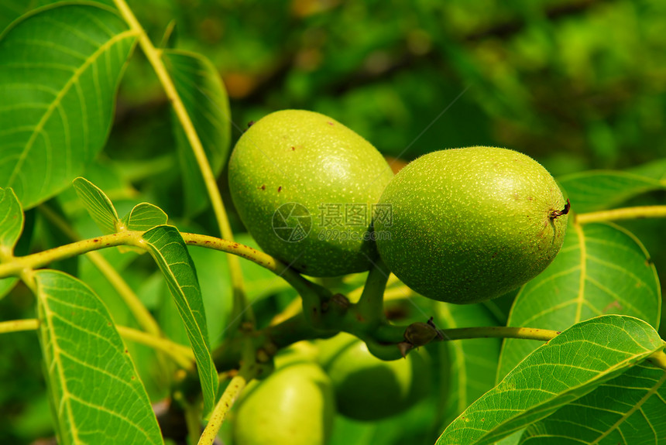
(1) From this photo, how wide is the green walnut fruit @ <471, 223>, in cm?
Solution: 3.9 centimeters
(2) Camera distance of the green leaf @ <186, 300>, in cm?
Solution: 22.2 centimeters
(3) Depth to the green walnut fruit @ <471, 223>, please. In cm, please.
Solution: 22.5 centimeters
